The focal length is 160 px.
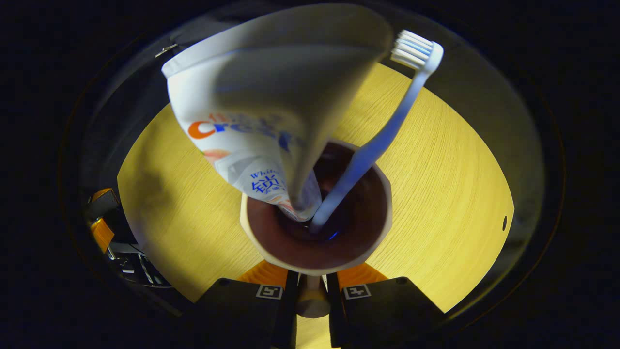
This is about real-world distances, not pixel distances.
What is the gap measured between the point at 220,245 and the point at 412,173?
0.286 metres

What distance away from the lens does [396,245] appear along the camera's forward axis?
0.161 metres

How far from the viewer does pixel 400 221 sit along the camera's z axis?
169mm

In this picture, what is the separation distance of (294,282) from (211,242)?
158 mm

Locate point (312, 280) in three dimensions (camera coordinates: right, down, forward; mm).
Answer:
(1, 76, 83)

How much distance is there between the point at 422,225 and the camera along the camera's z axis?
0.542 feet

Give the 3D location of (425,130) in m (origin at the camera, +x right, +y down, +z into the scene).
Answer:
(0.196, -0.095, 0.203)

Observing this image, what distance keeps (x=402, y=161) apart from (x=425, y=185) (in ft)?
0.178

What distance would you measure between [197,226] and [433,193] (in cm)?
34.7

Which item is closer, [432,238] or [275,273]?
[275,273]

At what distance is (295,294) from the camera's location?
6.1cm

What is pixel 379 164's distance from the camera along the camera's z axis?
0.190 meters

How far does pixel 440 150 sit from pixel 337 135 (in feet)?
0.613

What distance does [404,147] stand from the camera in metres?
0.195

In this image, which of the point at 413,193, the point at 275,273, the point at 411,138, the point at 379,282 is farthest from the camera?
the point at 411,138

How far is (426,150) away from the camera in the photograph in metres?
0.194

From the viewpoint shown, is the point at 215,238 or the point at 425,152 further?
the point at 425,152

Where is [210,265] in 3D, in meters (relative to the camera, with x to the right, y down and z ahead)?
(-0.145, 0.141, 0.156)

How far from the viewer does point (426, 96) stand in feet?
0.739

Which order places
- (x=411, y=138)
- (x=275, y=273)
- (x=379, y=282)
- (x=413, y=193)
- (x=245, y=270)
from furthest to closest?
(x=411, y=138)
(x=413, y=193)
(x=245, y=270)
(x=275, y=273)
(x=379, y=282)

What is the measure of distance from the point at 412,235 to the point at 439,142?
0.611 feet

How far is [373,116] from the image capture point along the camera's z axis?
20.9 centimetres
